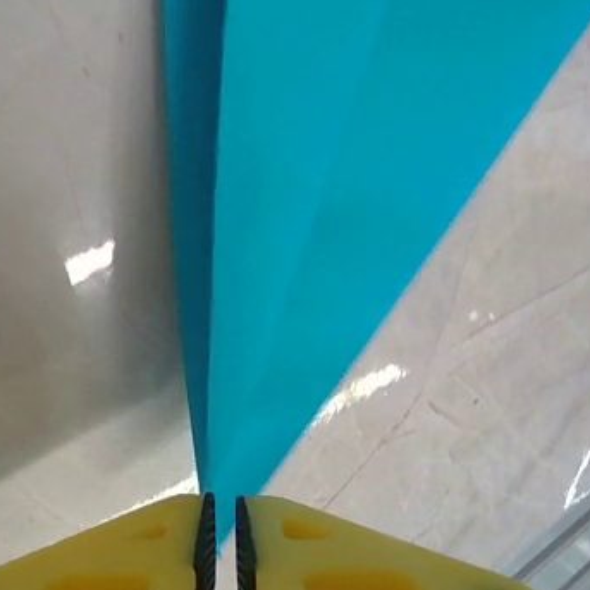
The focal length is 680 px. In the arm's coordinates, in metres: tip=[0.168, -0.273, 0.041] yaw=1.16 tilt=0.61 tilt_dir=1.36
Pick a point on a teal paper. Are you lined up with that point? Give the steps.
Teal paper: pixel (410, 0)
Going straight down, the gripper lands at: (133, 439)
Gap right in the image ≈ 0.056 m
Gap up in the image ≈ 0.070 m
Image right, in the arm's axes = (cos(yaw), sin(yaw)) = (cos(1.16), sin(1.16)) = (0.399, 0.917)
Image up, in the arm's axes = (-sin(yaw), cos(yaw)) = (-0.917, 0.399)
Move = gap right * image right + gap up * image up = 0.056 * (0.399, 0.917) + 0.070 * (-0.917, 0.399) = (-0.042, 0.079) m
Target = tip + move = (0.168, -0.273) + (-0.042, 0.079) = (0.126, -0.194) m
Distance to move = sqrt((-0.042)^2 + 0.079^2) = 0.089 m
Lined up (within 0.02 m)? 0.089 >= 0.02, so no
